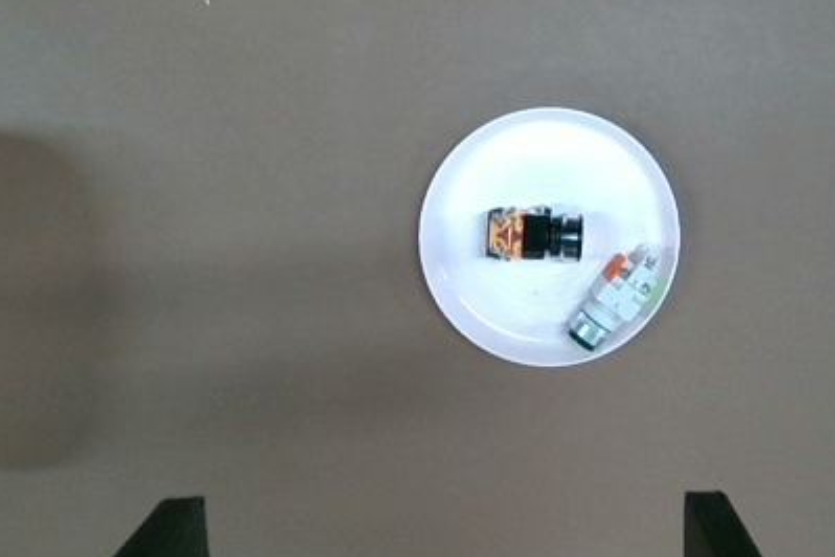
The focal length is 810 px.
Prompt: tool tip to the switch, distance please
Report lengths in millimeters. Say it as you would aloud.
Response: Four hundred eight millimetres

